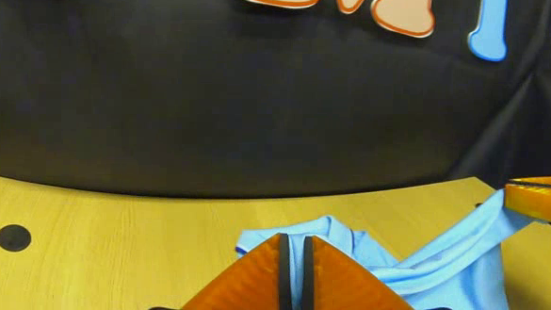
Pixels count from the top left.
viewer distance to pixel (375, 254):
38 cm.
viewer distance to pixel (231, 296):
9 cm.
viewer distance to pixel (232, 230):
41 cm.
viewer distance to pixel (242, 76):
36 cm.
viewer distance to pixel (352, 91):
42 cm.
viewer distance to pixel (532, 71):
57 cm.
